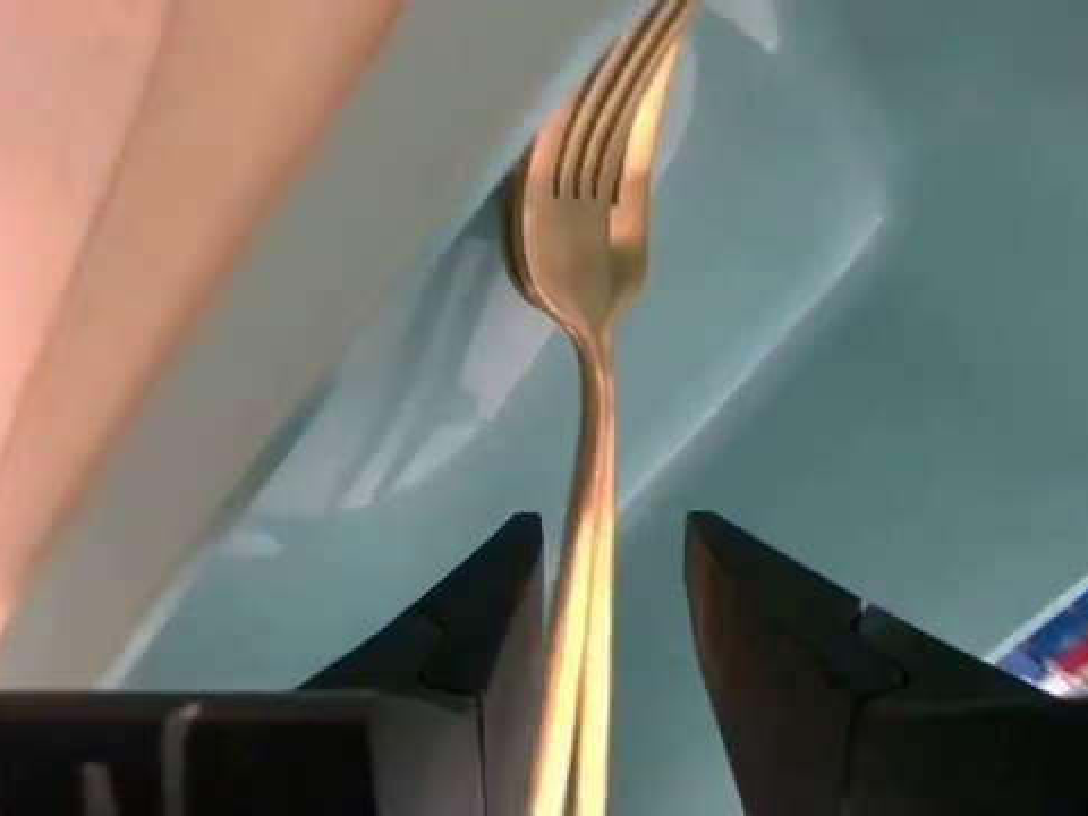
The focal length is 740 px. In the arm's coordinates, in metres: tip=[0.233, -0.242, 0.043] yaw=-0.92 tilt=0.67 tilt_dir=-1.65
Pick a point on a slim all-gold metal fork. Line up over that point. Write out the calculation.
Slim all-gold metal fork: pixel (595, 318)
Going straight down, the gripper lands at: (585, 487)
Offset right in the image ≈ 0.008 m
Offset up in the image ≈ 0.022 m
Image right, in the arm's axes = (cos(yaw), sin(yaw)) = (cos(-0.92), sin(-0.92)) = (0.606, -0.796)
Image up, in the arm's axes = (-sin(yaw), cos(yaw)) = (0.796, 0.606)
Move = offset right × image right + offset up × image up = 0.008 × (0.606, -0.796) + 0.022 × (0.796, 0.606) = (0.022, 0.007) m
Goal = tip + move = (0.233, -0.242) + (0.022, 0.007) = (0.255, -0.235) m
Length of the move = √(0.022² + 0.007²) = 0.023 m
Lined up before the move (within 0.02 m)? 0.023 ≥ 0.02, so no
